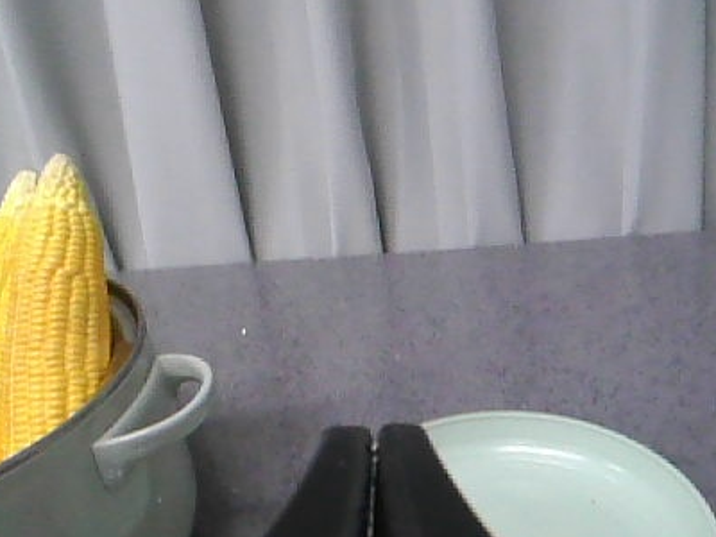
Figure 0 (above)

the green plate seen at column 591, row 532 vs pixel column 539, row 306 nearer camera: the green plate seen at column 591, row 532
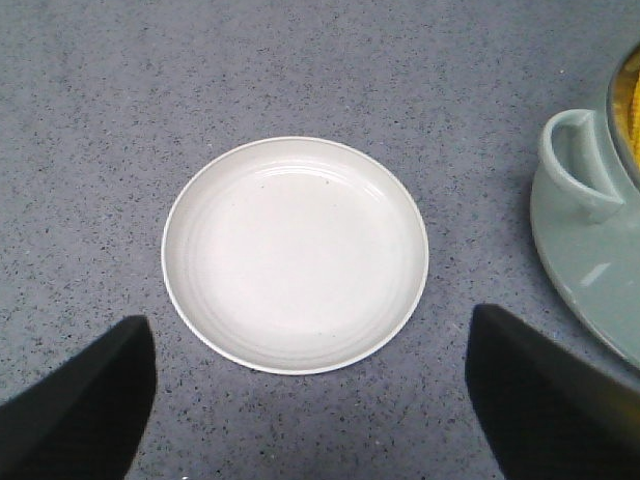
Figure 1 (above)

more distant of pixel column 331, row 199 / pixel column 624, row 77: pixel column 331, row 199
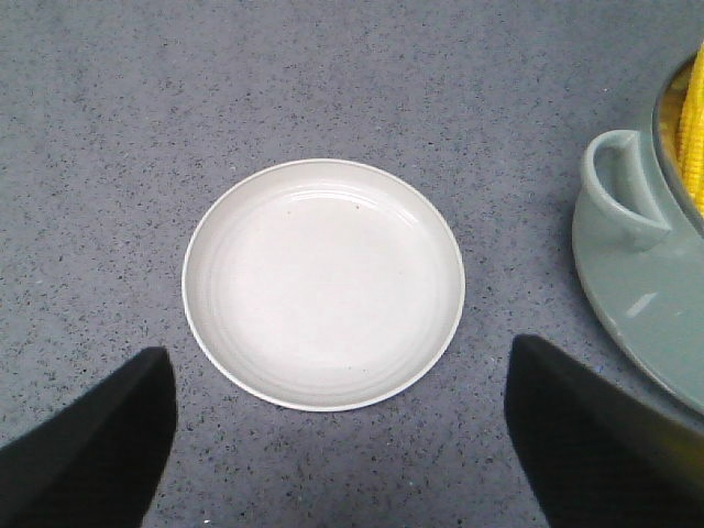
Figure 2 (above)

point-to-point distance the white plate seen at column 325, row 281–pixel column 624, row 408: 31.6 centimetres
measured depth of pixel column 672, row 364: 33.0 centimetres
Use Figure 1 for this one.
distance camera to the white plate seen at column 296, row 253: 39.8 centimetres
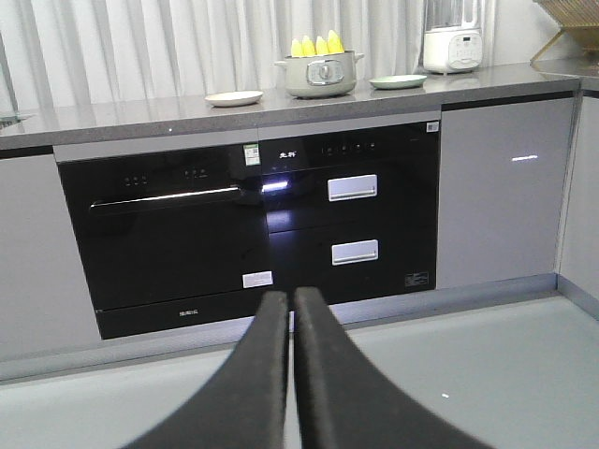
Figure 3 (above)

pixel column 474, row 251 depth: 167.7 centimetres
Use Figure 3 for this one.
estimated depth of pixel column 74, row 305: 151.4 centimetres
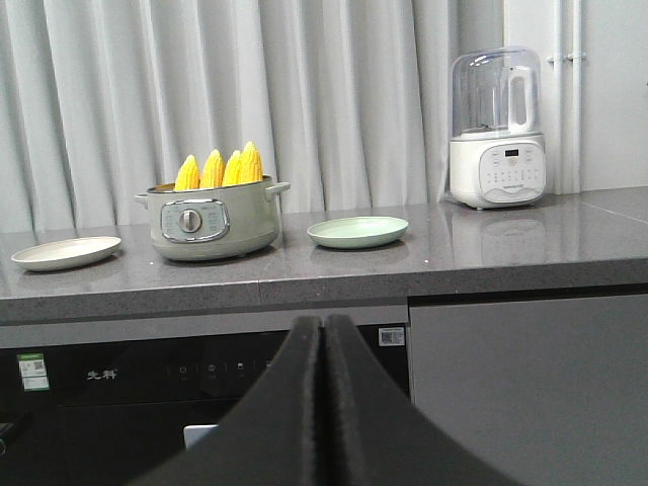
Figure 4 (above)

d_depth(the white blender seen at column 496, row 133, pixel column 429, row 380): 37.2 centimetres
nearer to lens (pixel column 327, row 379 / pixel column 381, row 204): pixel column 327, row 379
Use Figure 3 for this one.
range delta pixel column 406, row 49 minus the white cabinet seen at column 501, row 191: 41.2 centimetres
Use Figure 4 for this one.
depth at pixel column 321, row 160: 138.4 centimetres
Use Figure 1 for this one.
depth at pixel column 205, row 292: 37.5 centimetres
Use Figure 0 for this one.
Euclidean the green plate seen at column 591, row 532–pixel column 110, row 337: 25.7 centimetres
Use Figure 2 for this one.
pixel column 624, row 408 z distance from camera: 8.8 centimetres
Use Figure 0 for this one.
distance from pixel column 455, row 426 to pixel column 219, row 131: 38.3 centimetres
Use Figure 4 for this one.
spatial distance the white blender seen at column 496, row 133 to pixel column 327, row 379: 117.1 centimetres
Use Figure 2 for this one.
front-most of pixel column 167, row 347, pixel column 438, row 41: pixel column 167, row 347
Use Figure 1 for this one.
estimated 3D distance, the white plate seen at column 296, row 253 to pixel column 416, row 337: 10.8 centimetres
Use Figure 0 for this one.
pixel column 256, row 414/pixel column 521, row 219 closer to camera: pixel column 256, row 414
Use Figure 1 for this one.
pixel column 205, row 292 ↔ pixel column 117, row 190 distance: 12.9 centimetres
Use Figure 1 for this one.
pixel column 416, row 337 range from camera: 38.0 centimetres
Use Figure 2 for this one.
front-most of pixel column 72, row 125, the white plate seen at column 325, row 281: the white plate seen at column 325, row 281
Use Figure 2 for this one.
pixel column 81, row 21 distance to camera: 55.5 centimetres
